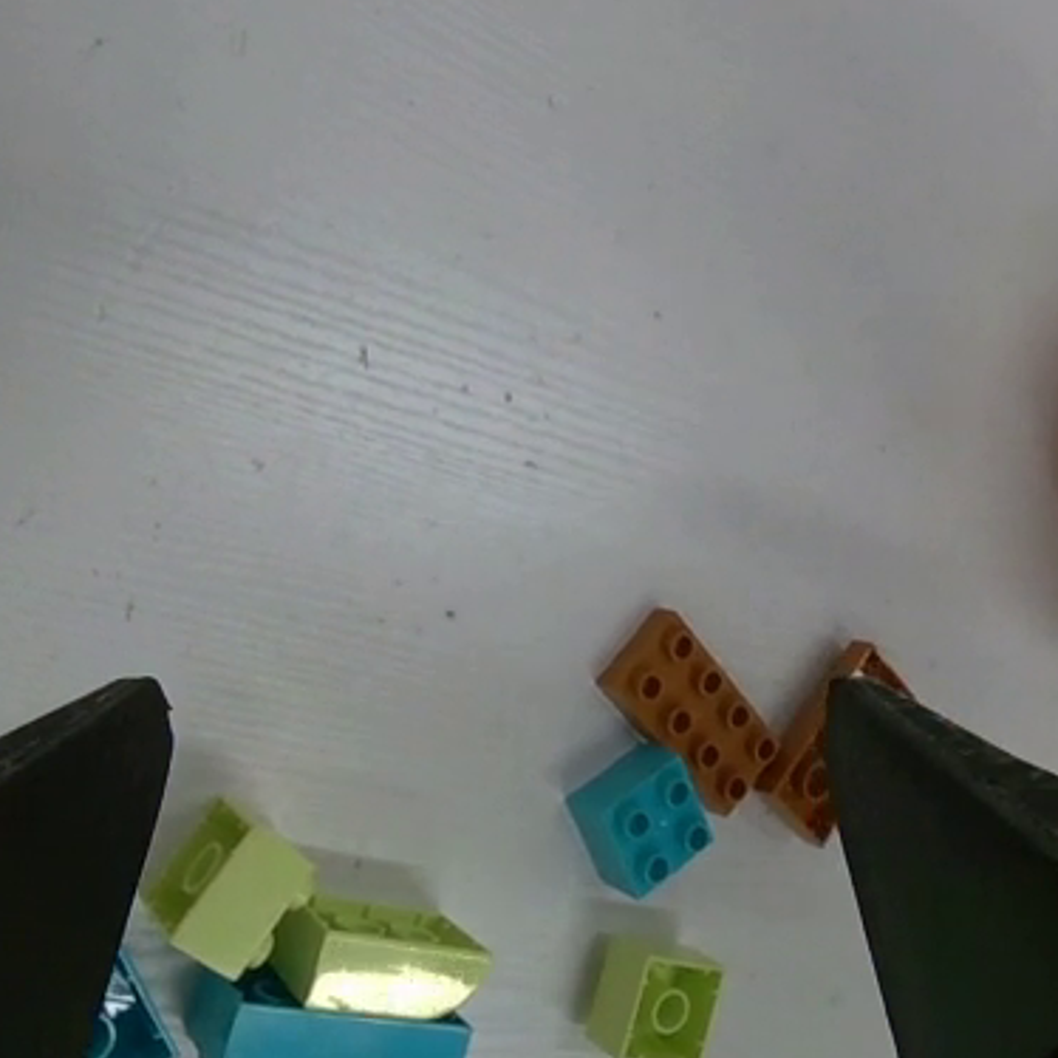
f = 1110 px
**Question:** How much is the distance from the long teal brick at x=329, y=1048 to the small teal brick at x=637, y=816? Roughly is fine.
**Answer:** 11 centimeters

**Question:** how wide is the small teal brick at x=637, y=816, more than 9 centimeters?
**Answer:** no

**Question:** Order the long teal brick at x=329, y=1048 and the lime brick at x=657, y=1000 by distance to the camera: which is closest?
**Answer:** the long teal brick

